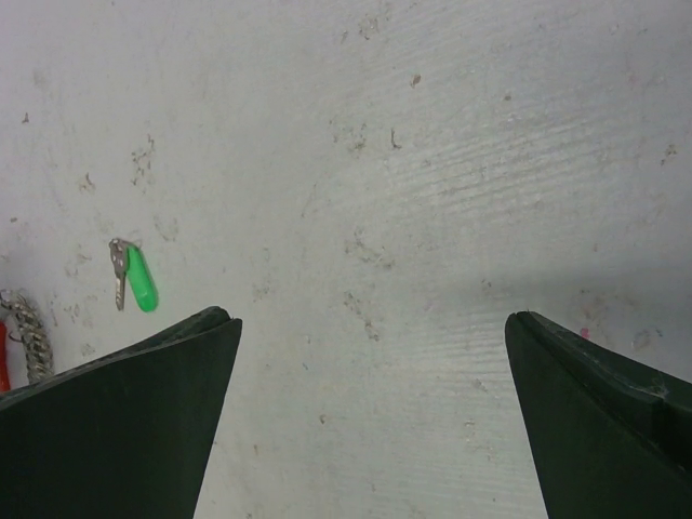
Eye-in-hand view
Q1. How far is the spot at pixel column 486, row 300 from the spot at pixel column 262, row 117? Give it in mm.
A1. A straight line from the spot at pixel column 486, row 300 to the spot at pixel column 262, row 117 would be 155 mm long.

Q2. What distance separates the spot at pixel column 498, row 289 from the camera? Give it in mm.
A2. Relative to the camera, the spot at pixel column 498, row 289 sits at a depth of 201 mm.

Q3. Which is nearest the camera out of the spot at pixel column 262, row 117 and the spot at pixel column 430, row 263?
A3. Comparing how far the spot at pixel column 262, row 117 and the spot at pixel column 430, row 263 are from the camera, the nearer is the spot at pixel column 430, row 263.

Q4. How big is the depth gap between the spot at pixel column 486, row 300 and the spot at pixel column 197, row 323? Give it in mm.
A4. Seen from the camera, the spot at pixel column 486, row 300 lies further off than the spot at pixel column 197, row 323 by about 79 mm.

